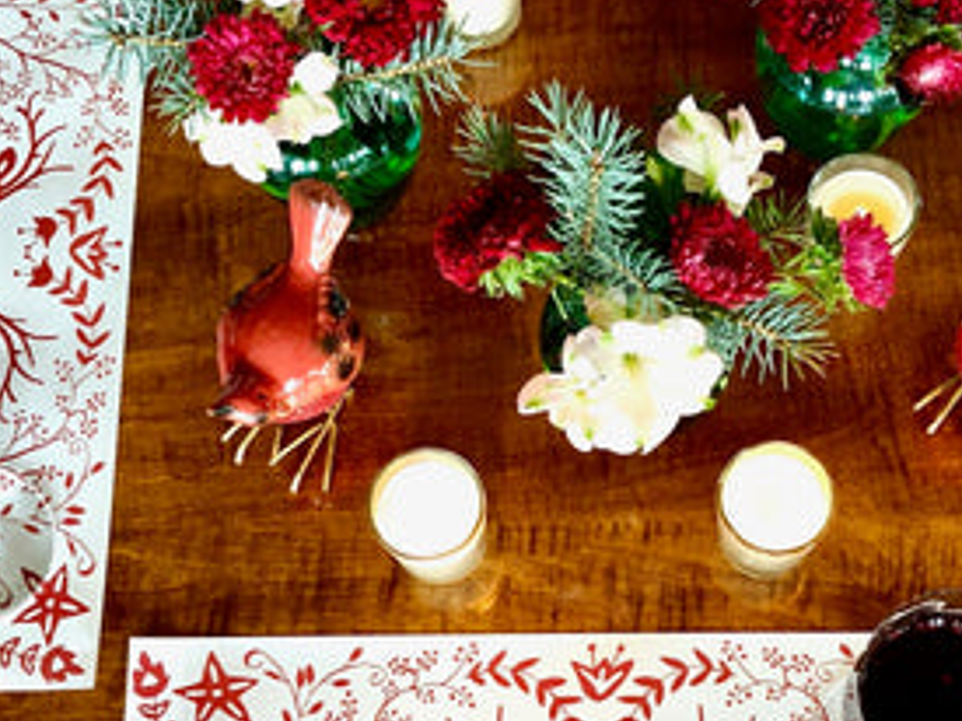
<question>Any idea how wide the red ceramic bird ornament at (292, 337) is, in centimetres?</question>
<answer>6.6 cm.</answer>
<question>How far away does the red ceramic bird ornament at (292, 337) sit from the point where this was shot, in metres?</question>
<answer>1.104 m.</answer>
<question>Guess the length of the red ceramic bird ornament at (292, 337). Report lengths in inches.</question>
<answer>5.5 in.</answer>
